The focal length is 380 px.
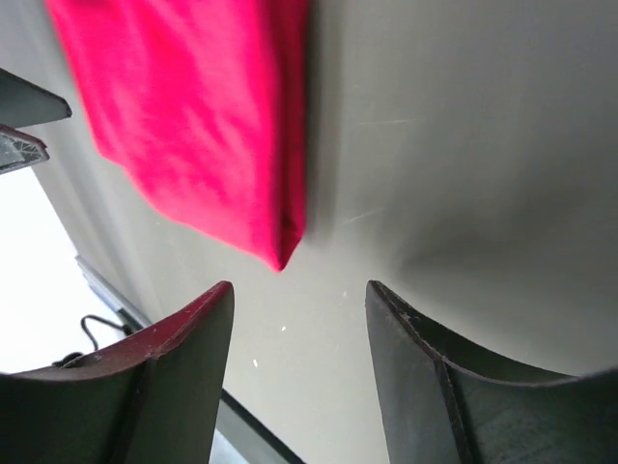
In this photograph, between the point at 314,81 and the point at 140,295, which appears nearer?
the point at 314,81

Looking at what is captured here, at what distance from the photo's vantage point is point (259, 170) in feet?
0.465

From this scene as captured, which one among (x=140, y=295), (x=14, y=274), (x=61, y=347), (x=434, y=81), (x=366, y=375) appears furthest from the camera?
(x=61, y=347)

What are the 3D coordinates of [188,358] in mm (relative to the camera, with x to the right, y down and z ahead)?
(-28, 29, 89)

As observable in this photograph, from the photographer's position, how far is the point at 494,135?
0.328 feet

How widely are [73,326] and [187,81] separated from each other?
2.853 feet

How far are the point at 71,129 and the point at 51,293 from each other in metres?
0.561

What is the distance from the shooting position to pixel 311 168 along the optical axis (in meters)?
0.155

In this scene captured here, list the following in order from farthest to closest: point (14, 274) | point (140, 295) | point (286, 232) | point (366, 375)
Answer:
point (14, 274) → point (140, 295) → point (366, 375) → point (286, 232)

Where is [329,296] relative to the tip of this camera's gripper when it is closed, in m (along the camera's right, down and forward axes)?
(0.014, 0.011, 0.042)

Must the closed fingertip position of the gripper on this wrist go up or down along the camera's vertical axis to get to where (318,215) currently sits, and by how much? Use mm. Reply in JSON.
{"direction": "up", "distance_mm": 29}

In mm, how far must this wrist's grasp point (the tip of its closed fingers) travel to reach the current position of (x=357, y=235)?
32

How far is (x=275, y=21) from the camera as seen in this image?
0.116 m

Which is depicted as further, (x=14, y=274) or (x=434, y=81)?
(x=14, y=274)

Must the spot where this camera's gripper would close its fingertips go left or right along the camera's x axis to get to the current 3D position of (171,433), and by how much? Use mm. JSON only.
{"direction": "left", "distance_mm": 25}

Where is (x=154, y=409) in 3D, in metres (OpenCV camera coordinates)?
(-0.029, 0.032, 0.070)

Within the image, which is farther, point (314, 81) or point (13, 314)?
point (13, 314)

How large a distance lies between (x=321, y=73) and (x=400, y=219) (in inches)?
2.28

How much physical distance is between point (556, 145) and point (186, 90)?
0.423 ft

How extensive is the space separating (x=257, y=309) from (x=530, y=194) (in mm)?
196

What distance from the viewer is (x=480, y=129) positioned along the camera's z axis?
0.334 ft

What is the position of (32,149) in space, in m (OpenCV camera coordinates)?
(-0.164, -0.051, 0.221)

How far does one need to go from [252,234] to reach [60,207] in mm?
588

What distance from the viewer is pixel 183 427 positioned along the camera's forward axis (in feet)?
0.284

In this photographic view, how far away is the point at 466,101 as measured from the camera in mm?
101

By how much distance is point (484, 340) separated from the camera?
13.6 cm

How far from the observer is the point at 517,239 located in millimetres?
110
